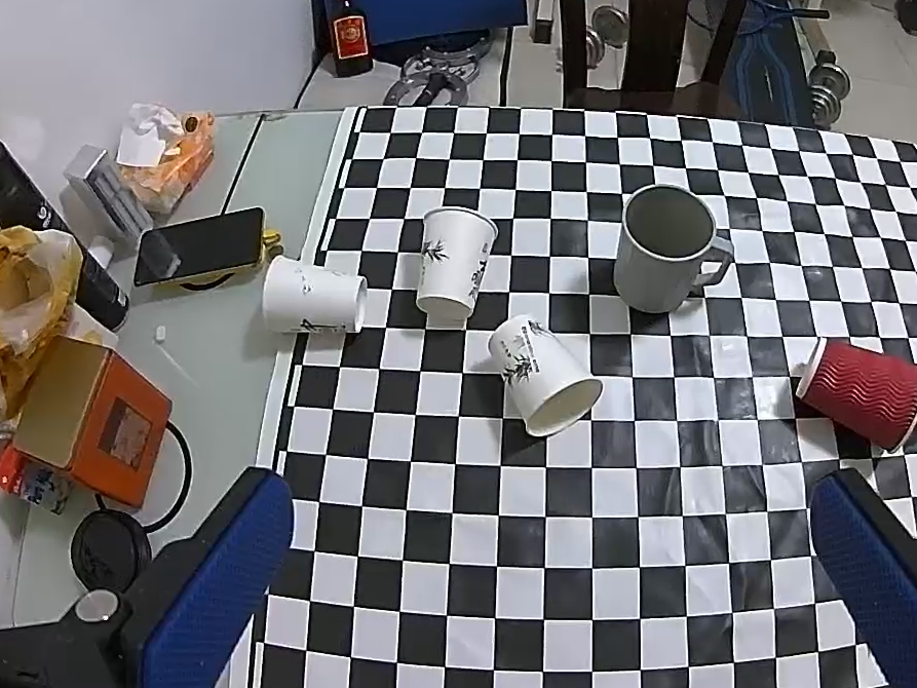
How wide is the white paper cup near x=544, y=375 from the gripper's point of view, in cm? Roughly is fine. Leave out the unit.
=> 7
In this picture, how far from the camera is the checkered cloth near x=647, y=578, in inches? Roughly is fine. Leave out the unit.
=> 19
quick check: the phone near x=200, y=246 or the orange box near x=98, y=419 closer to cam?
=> orange box
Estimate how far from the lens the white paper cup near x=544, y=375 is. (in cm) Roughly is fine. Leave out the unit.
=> 52
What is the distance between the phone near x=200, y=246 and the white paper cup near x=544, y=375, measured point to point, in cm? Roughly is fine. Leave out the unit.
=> 42
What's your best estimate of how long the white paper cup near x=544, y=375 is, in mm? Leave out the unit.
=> 112
